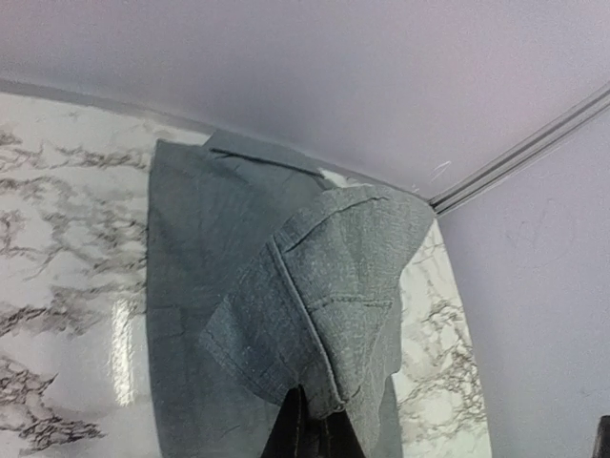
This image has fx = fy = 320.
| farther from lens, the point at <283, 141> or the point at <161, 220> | The point at <283, 141>. |
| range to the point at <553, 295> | 0.445 m. |
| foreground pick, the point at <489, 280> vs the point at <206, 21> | The point at <206, 21>. |
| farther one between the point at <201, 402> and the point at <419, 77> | The point at <419, 77>. |
